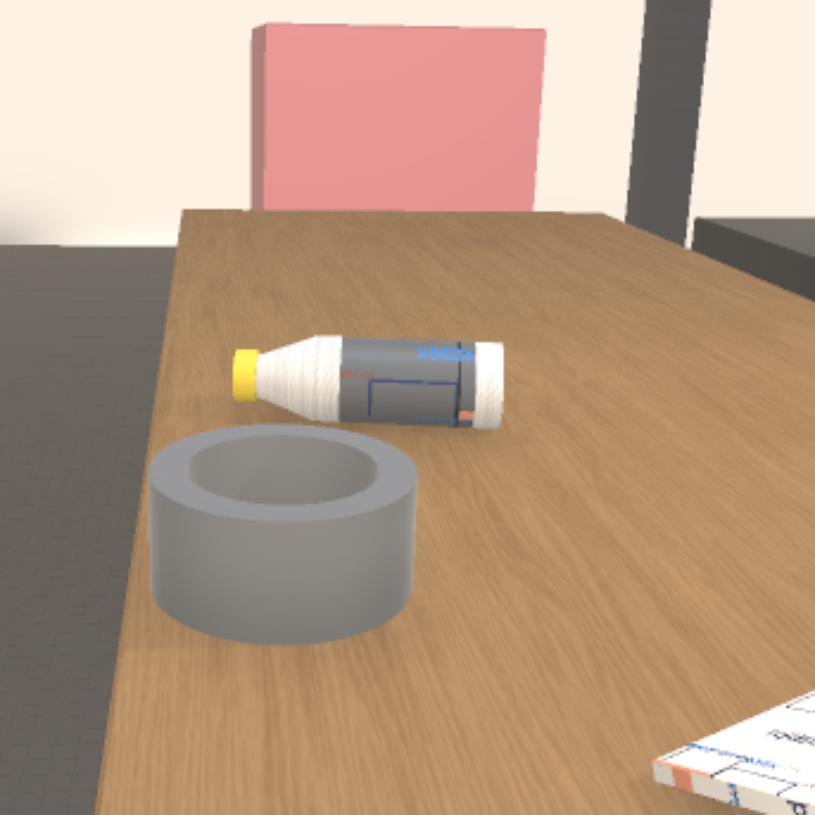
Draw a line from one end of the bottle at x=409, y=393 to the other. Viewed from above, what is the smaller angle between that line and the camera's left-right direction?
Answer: 0°.
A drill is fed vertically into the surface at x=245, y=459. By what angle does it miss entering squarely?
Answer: 90°.
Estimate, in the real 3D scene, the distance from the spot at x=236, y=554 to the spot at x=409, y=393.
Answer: 0.24 m.
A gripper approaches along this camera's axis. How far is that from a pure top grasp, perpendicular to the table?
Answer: 72°.
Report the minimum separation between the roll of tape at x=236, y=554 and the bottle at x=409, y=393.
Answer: 0.13 m.
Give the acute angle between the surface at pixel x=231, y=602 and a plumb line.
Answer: 0°.
